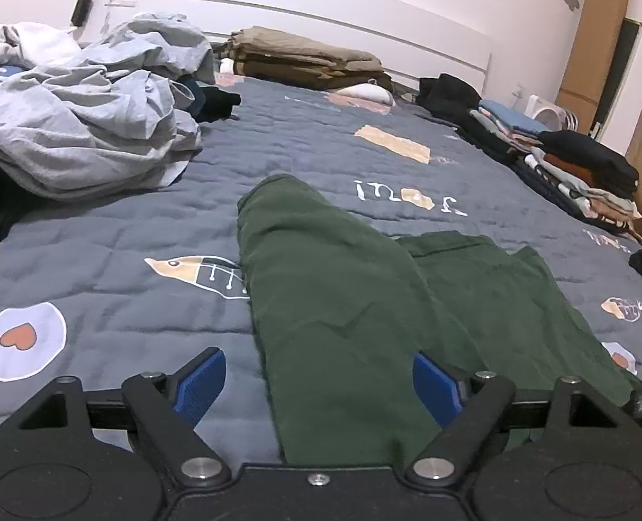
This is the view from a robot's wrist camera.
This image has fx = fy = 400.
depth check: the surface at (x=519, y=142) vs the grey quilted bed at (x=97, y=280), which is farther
The surface at (x=519, y=142).
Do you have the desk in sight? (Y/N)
N.
